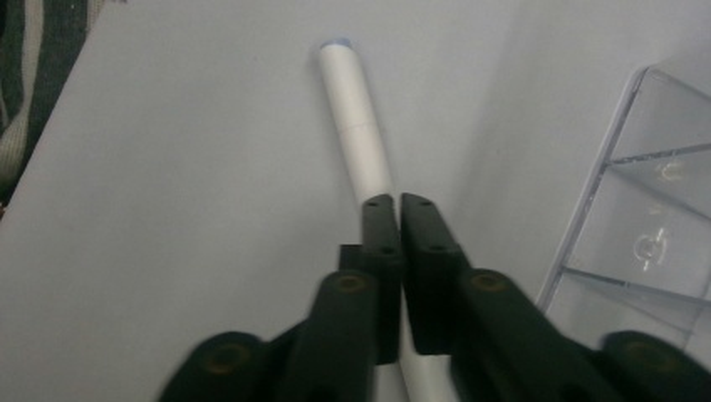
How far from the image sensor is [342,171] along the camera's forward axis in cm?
12.3

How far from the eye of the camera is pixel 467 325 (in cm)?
6.8

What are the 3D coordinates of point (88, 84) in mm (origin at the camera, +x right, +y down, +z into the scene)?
(-84, -36, 113)

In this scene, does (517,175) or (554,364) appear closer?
(554,364)

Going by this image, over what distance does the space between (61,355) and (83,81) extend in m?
0.086

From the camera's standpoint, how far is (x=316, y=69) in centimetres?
12.2

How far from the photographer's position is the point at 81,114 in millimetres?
113

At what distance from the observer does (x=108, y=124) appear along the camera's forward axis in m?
0.114

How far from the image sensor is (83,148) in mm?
113

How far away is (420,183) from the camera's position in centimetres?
12.6

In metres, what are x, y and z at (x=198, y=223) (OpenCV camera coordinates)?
(-0.050, 0.007, 0.117)

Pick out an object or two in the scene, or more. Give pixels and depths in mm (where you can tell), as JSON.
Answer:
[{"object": "white marker", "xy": [361, 126], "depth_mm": 114}, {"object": "clear box", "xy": [646, 226]}]

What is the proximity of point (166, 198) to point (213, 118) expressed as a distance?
0.098ft

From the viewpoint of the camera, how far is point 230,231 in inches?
4.66

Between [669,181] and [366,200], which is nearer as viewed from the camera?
[366,200]

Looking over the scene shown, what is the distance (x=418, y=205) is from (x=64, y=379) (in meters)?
0.120

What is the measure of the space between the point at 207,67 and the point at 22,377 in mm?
111
